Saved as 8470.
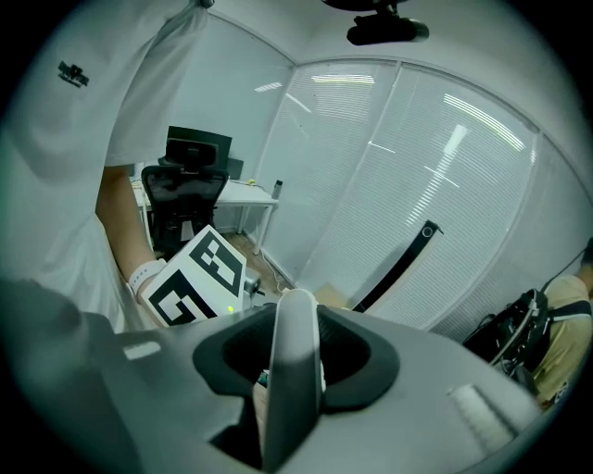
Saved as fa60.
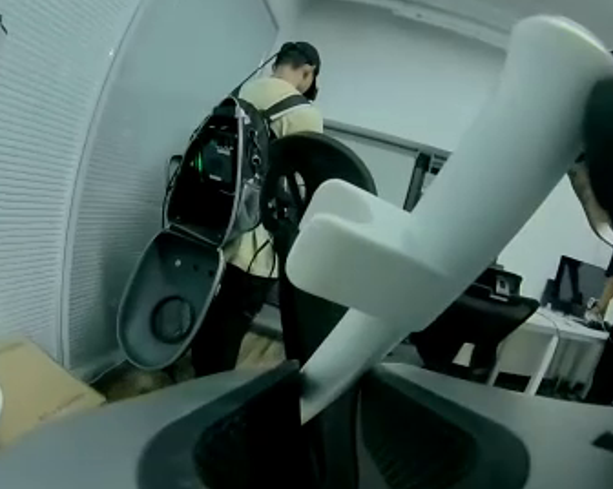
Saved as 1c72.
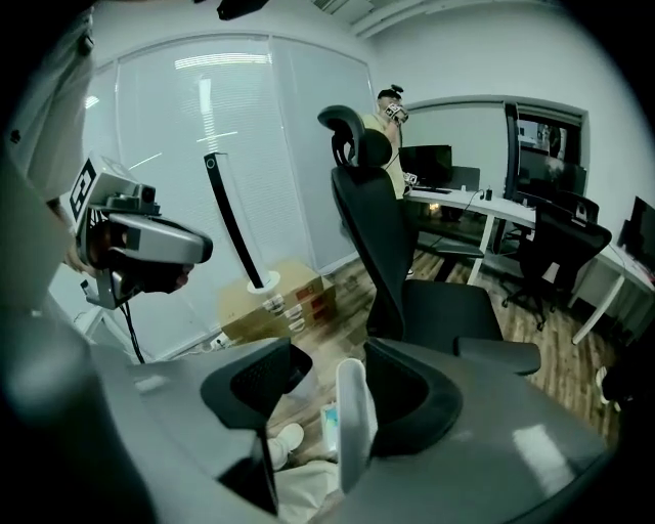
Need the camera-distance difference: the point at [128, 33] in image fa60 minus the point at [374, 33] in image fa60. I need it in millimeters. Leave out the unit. -1137
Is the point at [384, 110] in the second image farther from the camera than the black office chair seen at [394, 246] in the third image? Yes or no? Yes
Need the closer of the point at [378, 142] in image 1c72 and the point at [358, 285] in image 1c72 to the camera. point at [378, 142] in image 1c72
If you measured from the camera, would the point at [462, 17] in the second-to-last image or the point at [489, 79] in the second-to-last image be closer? point at [462, 17] in the second-to-last image
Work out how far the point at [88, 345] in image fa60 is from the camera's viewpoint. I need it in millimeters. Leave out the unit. 1093
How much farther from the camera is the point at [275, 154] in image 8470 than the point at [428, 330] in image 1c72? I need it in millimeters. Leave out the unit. 860
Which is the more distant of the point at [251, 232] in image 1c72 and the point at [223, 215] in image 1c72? point at [251, 232] in image 1c72
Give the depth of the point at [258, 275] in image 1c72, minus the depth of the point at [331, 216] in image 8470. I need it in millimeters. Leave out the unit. -177
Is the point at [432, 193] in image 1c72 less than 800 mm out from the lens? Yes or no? No
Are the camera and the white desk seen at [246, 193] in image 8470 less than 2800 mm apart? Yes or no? Yes
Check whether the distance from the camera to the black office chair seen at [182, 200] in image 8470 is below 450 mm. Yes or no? No
